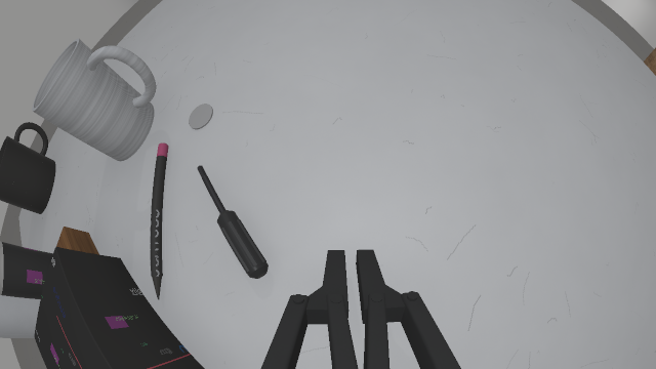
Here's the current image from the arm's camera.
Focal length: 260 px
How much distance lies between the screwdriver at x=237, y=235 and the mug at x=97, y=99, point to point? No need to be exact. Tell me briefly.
Best guess: 16 cm.
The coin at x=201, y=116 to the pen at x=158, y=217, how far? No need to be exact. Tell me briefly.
Roughly 9 cm in a straight line.
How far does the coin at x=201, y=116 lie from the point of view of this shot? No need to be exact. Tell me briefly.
The camera is 19 cm from the coin at x=201, y=116.
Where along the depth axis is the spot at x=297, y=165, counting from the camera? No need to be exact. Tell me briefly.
Looks like 16 cm.
